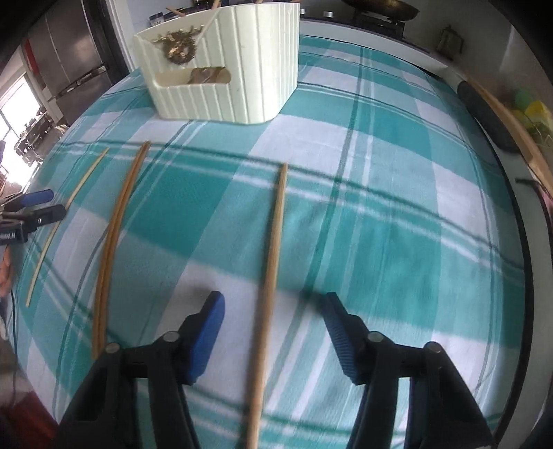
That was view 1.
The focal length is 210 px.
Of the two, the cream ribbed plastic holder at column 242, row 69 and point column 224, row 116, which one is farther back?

Point column 224, row 116, it's more distant.

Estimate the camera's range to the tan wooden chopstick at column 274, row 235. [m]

Somewhere near 0.140 m.

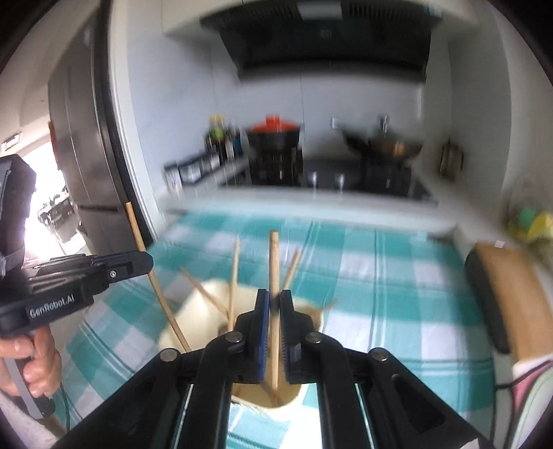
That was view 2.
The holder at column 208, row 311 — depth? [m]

0.257 m.

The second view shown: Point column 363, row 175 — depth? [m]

0.688 m from the camera.

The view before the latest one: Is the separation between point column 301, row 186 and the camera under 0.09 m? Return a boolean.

false

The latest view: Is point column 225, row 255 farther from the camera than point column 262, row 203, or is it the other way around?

It would be point column 262, row 203.

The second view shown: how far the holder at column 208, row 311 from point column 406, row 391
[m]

roughly 0.250 m

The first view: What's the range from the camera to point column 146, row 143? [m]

Depth: 0.188 m.

